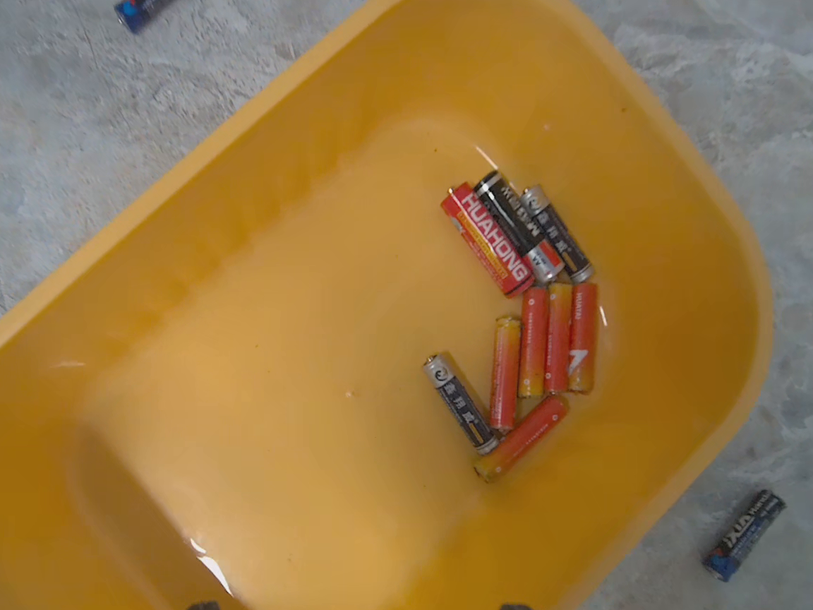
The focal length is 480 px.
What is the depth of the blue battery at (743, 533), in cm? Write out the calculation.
True span ≈ 4.3 cm
Edges: (713, 574), (773, 494)
Span in pixels = √((773 − 713)² + (574 − 494)²) = 100 px
Depth = focal length × true span ÷ span in pixels = 480 × 4.3 ÷ 100 = 20.6 cm
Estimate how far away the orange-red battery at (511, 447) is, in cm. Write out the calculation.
True span ≈ 4.6 cm
Edges: (480, 476), (563, 401)
Span in pixels = √((563 − 480)² + (476 − 401)²) = 112 px
Depth = focal length × true span ÷ span in pixels = 480 × 4.6 ÷ 112 = 19.7 cm
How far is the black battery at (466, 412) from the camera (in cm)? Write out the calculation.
True span ≈ 4.4 cm
Edges: (431, 357), (491, 450)
Span in pixels = √((491 − 431)² + (450 − 357)²) = 111 px
Depth = focal length × true span ÷ span in pixels = 480 × 4.4 ÷ 111 = 19.0 cm
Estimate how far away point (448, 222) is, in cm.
20.9
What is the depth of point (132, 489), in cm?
19.4
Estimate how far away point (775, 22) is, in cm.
22.9
